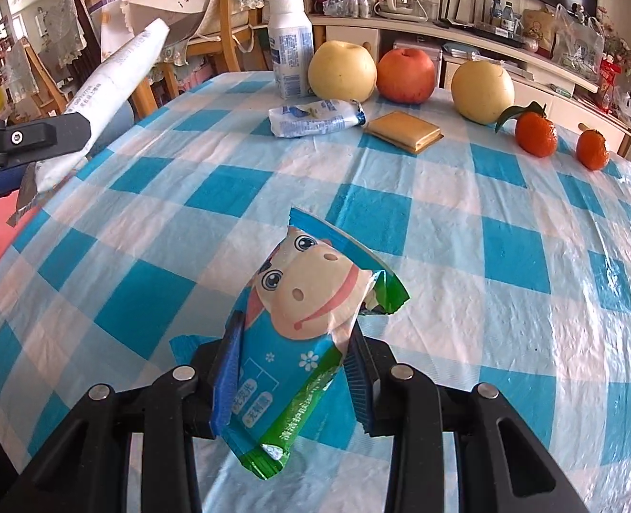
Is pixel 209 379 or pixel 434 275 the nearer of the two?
pixel 209 379

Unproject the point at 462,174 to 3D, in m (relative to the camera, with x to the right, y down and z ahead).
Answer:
(0.130, -0.069, 0.226)

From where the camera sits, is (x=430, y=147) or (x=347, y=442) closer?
(x=347, y=442)

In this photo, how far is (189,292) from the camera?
16.3 cm

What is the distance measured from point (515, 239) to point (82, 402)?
0.825 ft

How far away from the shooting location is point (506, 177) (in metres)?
0.22

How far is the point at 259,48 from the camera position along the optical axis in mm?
1282

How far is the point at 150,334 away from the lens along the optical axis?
146 millimetres

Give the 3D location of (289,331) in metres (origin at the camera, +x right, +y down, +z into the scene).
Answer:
(-0.009, 0.027, 0.101)

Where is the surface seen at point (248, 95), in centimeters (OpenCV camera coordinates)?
(-9.0, -22.3, 35.5)

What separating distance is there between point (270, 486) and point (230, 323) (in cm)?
7.8

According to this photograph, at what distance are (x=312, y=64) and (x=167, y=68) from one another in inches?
53.85

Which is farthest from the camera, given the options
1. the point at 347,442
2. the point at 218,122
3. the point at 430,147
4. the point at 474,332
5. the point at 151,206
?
the point at 218,122

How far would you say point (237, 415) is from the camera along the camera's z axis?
9.4cm

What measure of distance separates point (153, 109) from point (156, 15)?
49.6 cm

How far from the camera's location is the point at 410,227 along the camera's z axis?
19.0 centimetres

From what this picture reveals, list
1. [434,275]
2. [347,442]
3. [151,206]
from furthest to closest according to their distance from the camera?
[151,206] > [434,275] > [347,442]

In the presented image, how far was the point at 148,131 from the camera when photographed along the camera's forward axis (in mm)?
312

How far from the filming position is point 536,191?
0.692ft

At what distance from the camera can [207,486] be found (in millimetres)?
96

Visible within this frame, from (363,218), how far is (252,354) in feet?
0.41

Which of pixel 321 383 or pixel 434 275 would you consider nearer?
pixel 321 383

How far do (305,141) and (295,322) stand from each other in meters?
0.21
